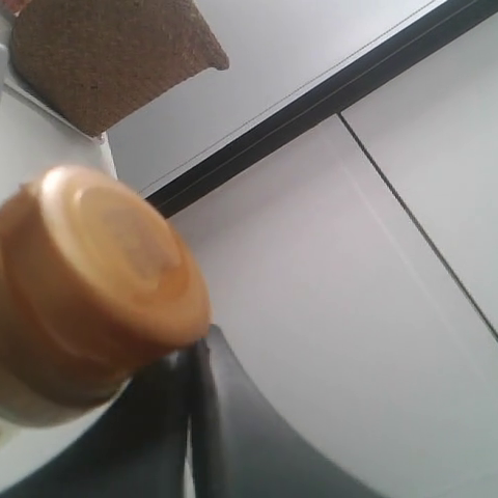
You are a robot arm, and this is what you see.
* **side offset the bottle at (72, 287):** 17 millimetres left
